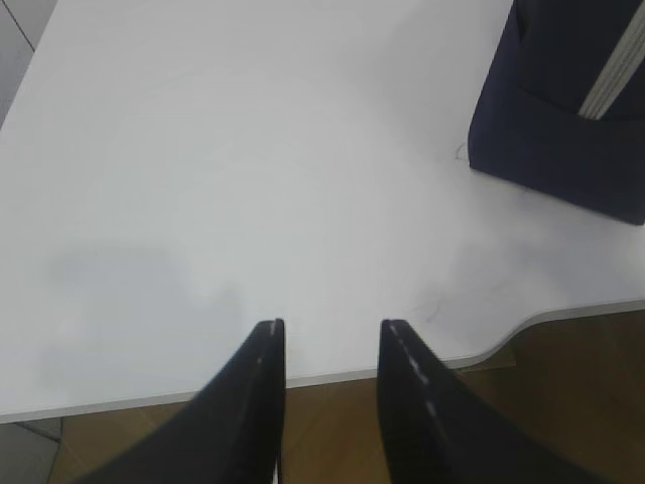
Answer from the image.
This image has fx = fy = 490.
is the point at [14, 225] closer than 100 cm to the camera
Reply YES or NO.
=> YES
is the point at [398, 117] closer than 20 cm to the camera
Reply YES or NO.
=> NO
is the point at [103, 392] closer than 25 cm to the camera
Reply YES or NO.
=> NO
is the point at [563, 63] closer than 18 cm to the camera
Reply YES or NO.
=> NO
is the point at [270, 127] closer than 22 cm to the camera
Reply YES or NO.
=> NO
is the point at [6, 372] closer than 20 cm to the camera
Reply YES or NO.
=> NO
